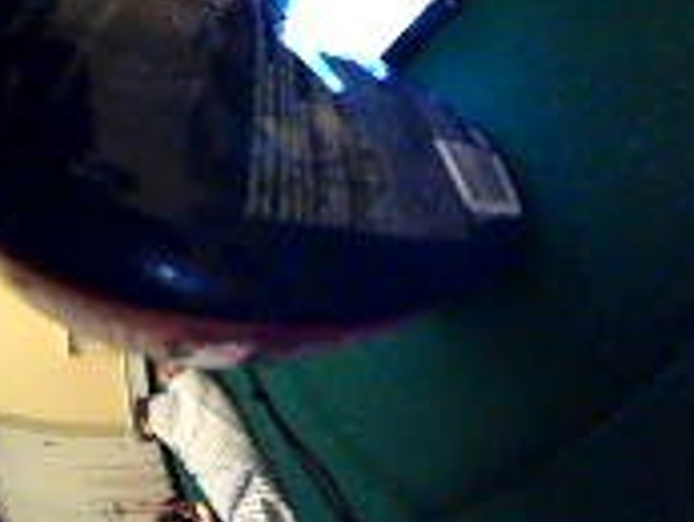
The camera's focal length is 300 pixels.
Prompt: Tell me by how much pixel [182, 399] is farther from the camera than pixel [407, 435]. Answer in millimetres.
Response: Around 194 millimeters

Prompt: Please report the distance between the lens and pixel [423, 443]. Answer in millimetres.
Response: Around 165 millimeters

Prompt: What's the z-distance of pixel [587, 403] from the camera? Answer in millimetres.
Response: Around 99 millimeters

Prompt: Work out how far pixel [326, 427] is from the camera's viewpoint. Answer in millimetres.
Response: Around 237 millimeters

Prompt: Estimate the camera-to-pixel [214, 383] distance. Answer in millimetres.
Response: Around 378 millimeters

